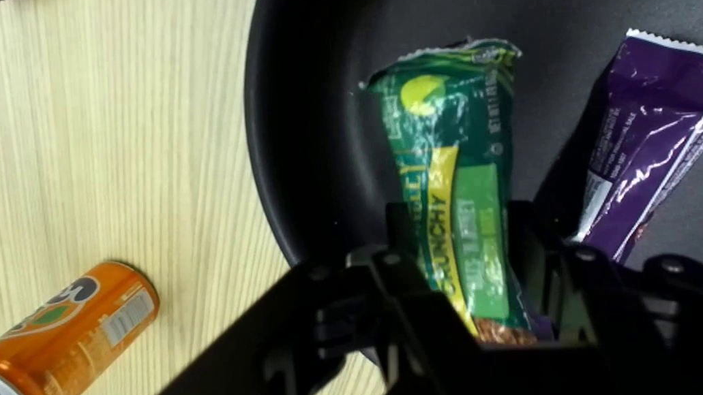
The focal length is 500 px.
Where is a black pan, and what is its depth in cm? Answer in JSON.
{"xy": [366, 1], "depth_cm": 22.2}
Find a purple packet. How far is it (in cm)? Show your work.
Pixel: (669, 75)
Edge pixels: (635, 240), (685, 42)
Size in pixels = √((685 − 635)² + (240 − 42)²) = 204 px
Physical size ≈ 8.0 cm
Depth = focal length × physical size ÷ size in pixels = 500 × 8.0 ÷ 204 = 19.6 cm
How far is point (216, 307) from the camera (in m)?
0.342
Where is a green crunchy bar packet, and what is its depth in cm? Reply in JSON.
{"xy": [444, 89], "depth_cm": 13.8}
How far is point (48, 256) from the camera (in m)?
0.370
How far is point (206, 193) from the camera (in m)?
0.303
